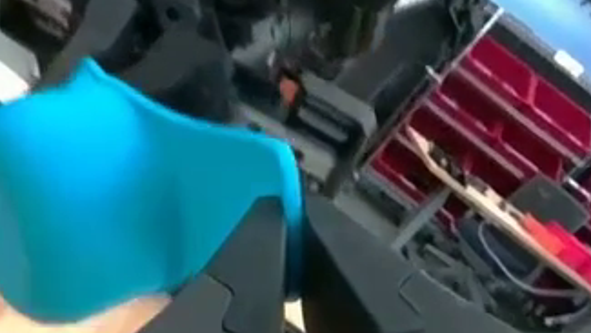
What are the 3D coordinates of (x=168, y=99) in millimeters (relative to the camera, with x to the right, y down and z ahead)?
(-47, -25, 210)

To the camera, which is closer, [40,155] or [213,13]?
[40,155]

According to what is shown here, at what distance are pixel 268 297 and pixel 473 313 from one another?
0.02 meters

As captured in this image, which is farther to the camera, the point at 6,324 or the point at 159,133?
the point at 6,324

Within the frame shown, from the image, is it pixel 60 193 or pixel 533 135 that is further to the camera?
pixel 533 135

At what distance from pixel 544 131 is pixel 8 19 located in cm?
428.1

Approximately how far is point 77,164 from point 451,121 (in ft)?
13.64

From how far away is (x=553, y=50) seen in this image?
4.13 meters

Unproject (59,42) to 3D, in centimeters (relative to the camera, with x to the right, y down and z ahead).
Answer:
(-11.1, -5.8, 26.2)

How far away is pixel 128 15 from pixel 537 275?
372.4 cm

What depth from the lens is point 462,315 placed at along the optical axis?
6.7 centimetres

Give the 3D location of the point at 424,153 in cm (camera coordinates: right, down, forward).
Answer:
(66.6, -7.5, 320.8)

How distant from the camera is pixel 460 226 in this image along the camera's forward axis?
3718 mm

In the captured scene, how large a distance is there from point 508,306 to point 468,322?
406.6 centimetres

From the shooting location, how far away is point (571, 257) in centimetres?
316.9

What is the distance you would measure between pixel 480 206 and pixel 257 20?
302.9 centimetres

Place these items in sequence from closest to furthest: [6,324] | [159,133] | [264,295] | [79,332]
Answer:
[264,295]
[159,133]
[6,324]
[79,332]

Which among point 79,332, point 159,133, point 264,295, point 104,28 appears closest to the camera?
point 264,295

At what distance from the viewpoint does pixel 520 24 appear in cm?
416.3

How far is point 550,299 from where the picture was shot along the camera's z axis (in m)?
3.65

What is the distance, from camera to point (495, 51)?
412.1 centimetres

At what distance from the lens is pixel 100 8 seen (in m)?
0.22

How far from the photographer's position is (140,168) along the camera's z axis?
14.4 centimetres
